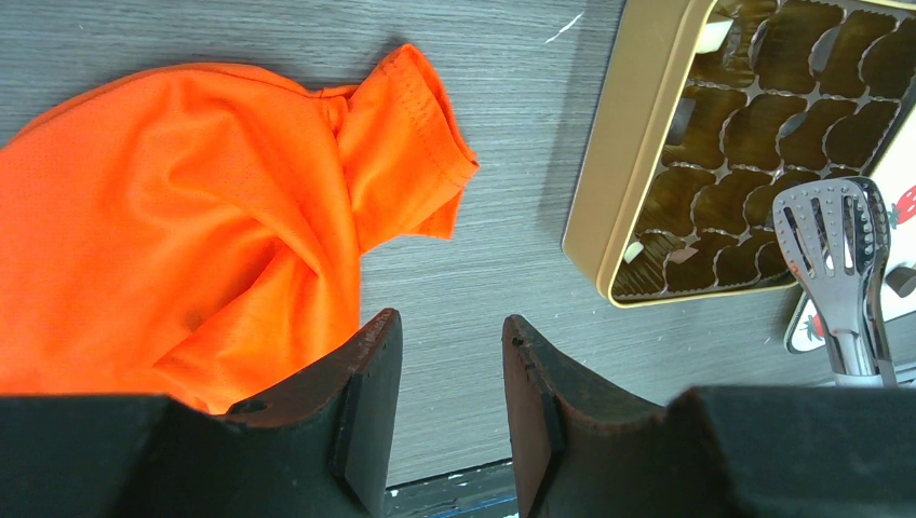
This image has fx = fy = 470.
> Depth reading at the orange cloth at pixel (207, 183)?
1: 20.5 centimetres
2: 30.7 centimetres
1: 20.5 centimetres
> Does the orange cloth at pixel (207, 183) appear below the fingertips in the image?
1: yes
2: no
2: no
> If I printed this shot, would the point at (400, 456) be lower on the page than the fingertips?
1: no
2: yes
2: yes
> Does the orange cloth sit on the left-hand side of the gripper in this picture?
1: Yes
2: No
1: Yes
